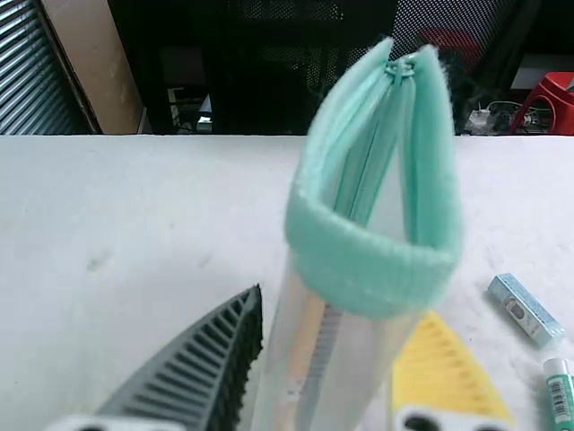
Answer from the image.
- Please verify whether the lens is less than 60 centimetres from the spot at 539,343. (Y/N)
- Y.
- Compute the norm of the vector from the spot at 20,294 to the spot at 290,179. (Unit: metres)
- It comes to 0.260 metres.
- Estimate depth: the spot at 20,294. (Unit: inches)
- It's 12.0 inches away.
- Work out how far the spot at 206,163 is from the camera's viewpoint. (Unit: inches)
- I'd estimate 17.6 inches.
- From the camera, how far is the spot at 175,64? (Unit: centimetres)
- I'd say 151.4 centimetres.
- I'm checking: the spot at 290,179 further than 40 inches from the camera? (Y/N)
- N.
